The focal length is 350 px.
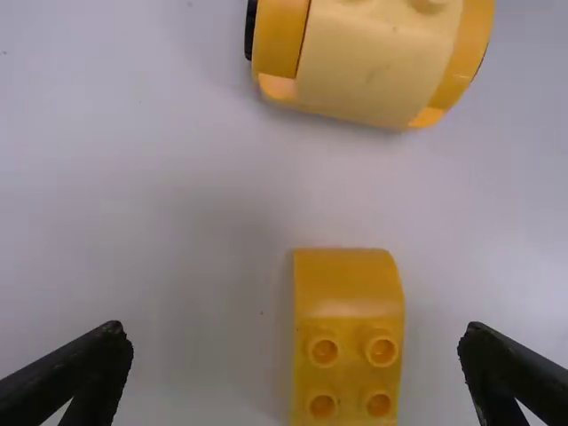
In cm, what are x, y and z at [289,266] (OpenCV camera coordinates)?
(-0.1, 1.7, 11.6)

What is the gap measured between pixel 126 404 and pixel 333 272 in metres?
0.084

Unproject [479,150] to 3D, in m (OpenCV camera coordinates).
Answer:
(0.064, -0.022, 0.117)

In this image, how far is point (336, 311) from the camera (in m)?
0.096

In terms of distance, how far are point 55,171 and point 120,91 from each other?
0.032 metres

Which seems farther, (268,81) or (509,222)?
(509,222)

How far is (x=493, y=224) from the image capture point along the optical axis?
0.120 m

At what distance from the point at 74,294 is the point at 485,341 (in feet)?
0.397

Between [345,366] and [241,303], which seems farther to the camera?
[241,303]

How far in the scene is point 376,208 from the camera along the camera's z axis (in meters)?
0.116

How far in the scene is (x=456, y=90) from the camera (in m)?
0.086

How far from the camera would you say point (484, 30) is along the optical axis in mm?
82

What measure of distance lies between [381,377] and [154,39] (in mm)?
120

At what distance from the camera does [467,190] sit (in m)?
0.118

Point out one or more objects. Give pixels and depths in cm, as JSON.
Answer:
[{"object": "brick", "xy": [349, 306], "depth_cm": 9.6}]

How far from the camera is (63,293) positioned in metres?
0.111

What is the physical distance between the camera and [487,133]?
0.116 metres
